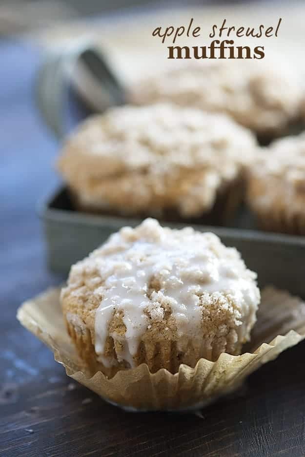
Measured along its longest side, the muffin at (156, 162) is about 8.9 centimetres.
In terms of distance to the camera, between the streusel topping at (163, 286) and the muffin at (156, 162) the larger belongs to the muffin.
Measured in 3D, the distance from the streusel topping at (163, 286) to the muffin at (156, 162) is 10.6 centimetres.
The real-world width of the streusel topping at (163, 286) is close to 6.9 centimetres.
